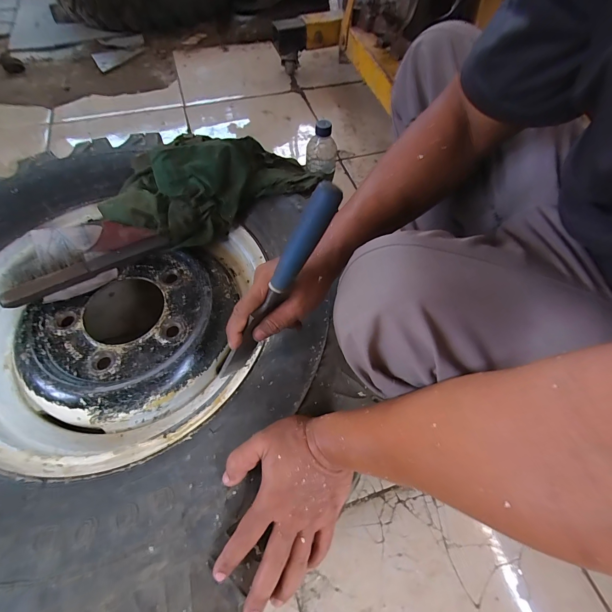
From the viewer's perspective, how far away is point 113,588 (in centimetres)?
27.1

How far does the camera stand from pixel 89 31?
1306 mm

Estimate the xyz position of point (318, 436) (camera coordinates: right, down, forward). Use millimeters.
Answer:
(12, 124, 297)

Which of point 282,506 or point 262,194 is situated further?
point 262,194

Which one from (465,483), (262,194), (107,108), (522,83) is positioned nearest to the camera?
(465,483)

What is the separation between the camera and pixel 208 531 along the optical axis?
293mm

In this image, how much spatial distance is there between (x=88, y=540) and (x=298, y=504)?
19.6 cm

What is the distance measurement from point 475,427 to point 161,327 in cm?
42.1

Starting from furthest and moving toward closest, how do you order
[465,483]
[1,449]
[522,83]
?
1. [1,449]
2. [522,83]
3. [465,483]

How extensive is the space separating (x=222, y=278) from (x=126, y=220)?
0.590 feet

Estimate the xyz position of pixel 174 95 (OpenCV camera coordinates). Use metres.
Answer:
(-0.471, -0.756, 1.124)

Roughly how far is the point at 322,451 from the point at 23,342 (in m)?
0.430

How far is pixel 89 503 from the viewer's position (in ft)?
1.017

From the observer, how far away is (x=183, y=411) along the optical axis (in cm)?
42.3

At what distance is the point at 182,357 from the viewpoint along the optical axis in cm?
42.1

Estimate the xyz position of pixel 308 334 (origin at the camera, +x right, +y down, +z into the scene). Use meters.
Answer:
(0.004, 0.037, 0.405)

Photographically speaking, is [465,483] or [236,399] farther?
[236,399]

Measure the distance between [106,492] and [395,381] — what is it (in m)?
0.312

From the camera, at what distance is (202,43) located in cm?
126.4

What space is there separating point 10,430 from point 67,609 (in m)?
0.224

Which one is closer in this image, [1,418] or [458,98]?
[458,98]

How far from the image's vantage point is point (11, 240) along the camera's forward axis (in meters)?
0.489

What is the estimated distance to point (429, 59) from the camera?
400 millimetres
